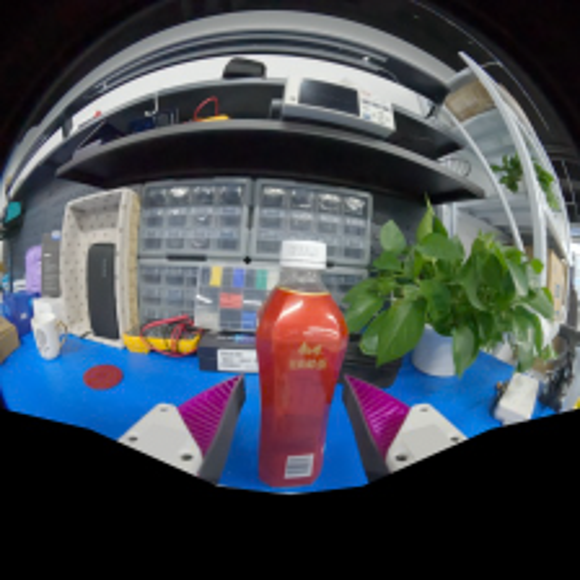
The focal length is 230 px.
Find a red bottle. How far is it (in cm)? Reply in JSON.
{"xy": [301, 384], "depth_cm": 13.2}
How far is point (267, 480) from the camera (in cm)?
15.1
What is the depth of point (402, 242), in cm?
36.9
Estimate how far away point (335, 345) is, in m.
0.13
